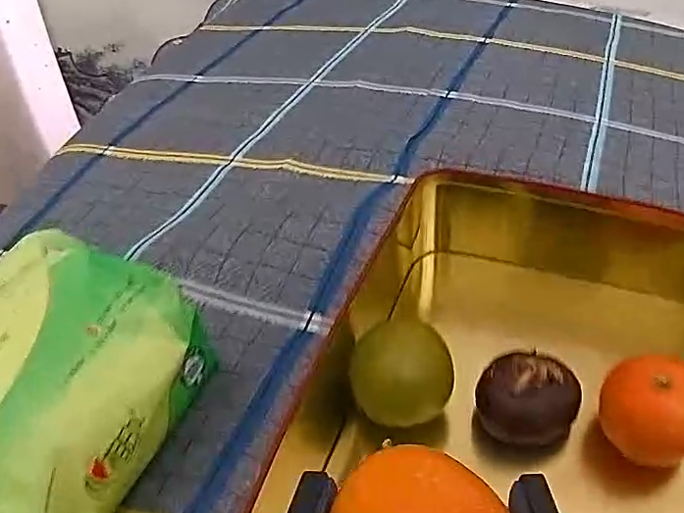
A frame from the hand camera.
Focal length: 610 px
If a robot used the green fruit at 401,372's position as its estimate of where the tangerine at 655,408 is, which way would that estimate be off in the image, right or left?
left
If the green tissue pack tows the green fruit at 401,372 behind it, which way is the pair heading in the image, left or right?
left
False or true: from the camera, it is false that the green tissue pack is right of the tangerine at 655,408?
true
